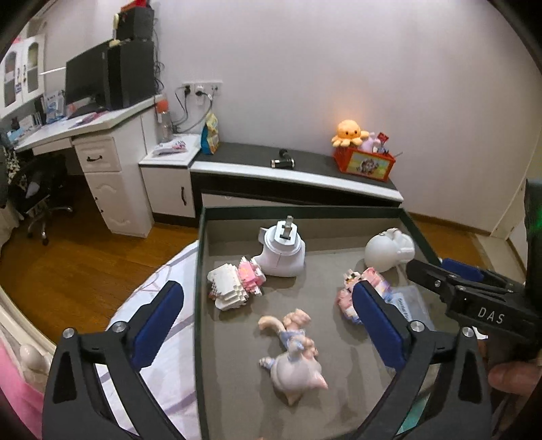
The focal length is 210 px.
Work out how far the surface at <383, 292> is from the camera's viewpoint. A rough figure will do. Its depth is about 18 centimeters.
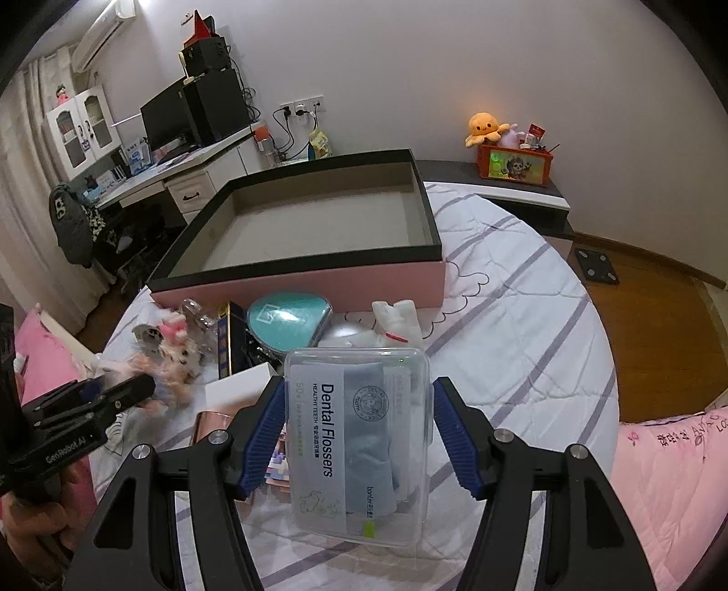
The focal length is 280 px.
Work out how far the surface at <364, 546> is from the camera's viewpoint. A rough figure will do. Its depth is about 12 centimeters.
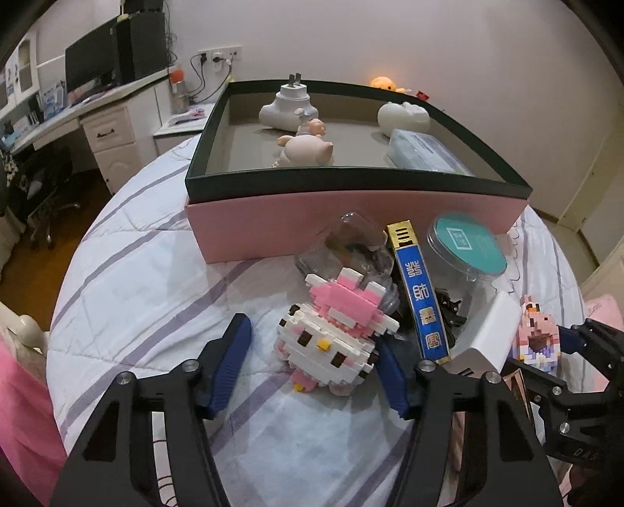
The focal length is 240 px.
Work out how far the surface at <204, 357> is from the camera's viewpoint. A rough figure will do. Its depth is about 8 centimeters.
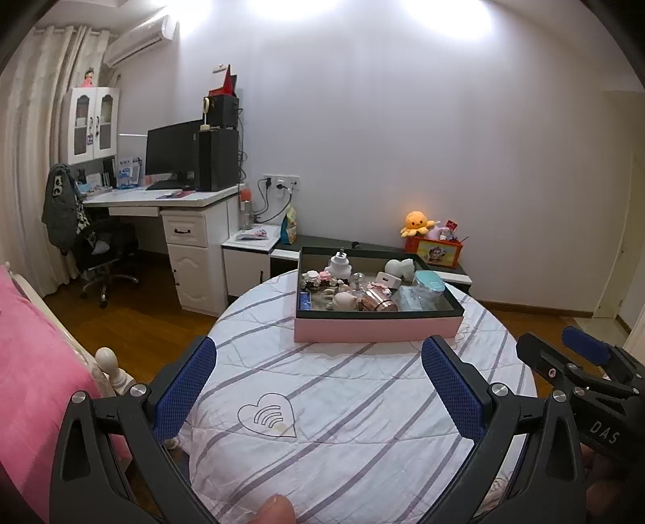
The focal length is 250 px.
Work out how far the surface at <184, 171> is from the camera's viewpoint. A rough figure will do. Its depth is about 144 centimeters.
